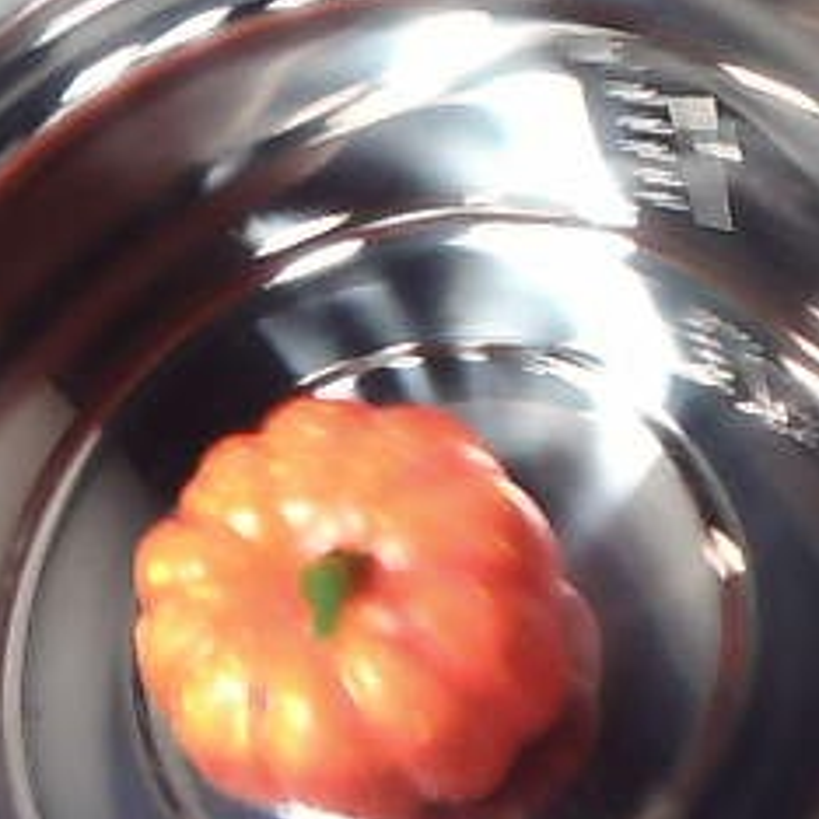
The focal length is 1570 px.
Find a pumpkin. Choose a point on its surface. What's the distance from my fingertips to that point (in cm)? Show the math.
Where the fingertips would meet: at (296, 786), depth ≈ 13.4 cm
Pumpkin: at (365, 610), depth ≈ 26.8 cm
Forward = object depth − fingertip depth = 26.8 − 13.4 = 13.4 cm
Right of the fingertips ≈ 1.2 cm
Down from the fingertips ≈ -0.4 cm
Distance = √(forward² + right² + down²) = √(13.4² + 1.2² + (-0.4)²) = 13.5 cm
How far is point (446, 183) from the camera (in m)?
0.335
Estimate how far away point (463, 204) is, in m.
0.338
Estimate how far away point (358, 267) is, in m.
0.353
